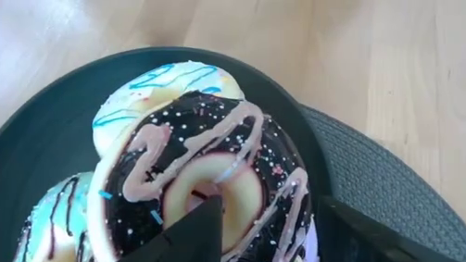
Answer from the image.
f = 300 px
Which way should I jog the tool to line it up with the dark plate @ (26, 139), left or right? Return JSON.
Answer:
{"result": "left"}
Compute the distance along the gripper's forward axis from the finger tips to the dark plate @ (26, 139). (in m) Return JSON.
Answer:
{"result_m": 0.073}
